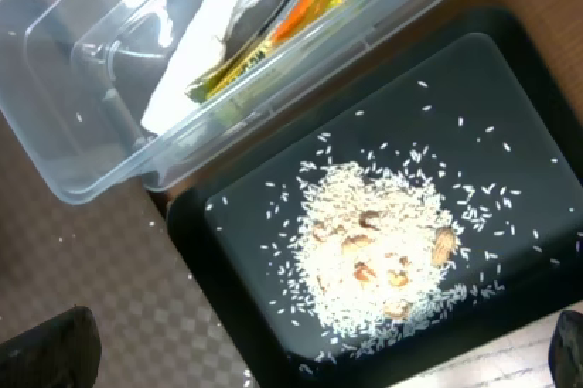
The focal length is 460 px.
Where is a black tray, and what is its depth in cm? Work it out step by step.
Pixel: (471, 71)
Edges: (231, 335), (579, 125)
Size in pixels = sqrt((579 - 231)^2 + (335 - 125)^2) = 406 px
Physical size: about 28.3 cm
Distance = focal length * physical size / size in pixels = 460 * 28.3 / 406 = 32.1 cm
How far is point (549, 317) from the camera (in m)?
0.312
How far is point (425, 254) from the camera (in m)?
0.327
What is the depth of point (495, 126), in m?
0.307
